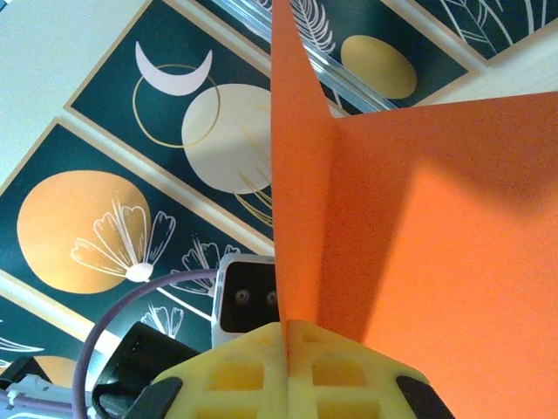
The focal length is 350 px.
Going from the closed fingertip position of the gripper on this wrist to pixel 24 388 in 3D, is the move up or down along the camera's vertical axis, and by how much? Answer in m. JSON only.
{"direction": "down", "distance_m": 0.144}

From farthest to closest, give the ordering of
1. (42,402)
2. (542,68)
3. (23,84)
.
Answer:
1. (23,84)
2. (542,68)
3. (42,402)

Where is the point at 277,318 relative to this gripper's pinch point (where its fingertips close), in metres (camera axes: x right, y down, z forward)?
(-0.003, 0.028, 0.112)

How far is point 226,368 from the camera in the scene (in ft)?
0.233

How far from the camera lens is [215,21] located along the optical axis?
2.460ft

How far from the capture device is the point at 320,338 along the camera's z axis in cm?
7.9

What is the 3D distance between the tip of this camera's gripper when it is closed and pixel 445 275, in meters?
0.098

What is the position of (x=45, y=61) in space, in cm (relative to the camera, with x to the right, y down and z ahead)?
(-46.1, -30.0, 67.5)

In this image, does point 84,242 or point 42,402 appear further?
point 84,242

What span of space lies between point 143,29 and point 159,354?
27.55 inches

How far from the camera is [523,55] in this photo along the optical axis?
0.498m

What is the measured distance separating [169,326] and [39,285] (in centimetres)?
27.0

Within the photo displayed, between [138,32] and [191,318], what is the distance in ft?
1.993

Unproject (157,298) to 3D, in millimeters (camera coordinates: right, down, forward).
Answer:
(-254, 179, 717)

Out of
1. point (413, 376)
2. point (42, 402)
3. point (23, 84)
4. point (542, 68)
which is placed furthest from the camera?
point (23, 84)

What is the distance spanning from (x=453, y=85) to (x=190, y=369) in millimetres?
709

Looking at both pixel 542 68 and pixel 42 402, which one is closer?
pixel 42 402

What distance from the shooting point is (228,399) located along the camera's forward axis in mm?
59

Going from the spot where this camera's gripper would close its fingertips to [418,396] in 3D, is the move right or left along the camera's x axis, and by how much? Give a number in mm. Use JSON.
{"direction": "right", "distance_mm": 21}

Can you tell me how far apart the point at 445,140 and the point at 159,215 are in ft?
2.156

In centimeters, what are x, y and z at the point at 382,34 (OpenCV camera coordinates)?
(19.1, -33.0, 63.1)

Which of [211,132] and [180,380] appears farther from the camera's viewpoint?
[211,132]

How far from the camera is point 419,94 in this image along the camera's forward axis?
0.708 meters

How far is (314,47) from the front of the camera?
30.84 inches

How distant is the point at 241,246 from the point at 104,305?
307 millimetres

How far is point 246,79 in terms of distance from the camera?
0.778m

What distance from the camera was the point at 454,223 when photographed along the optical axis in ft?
0.514
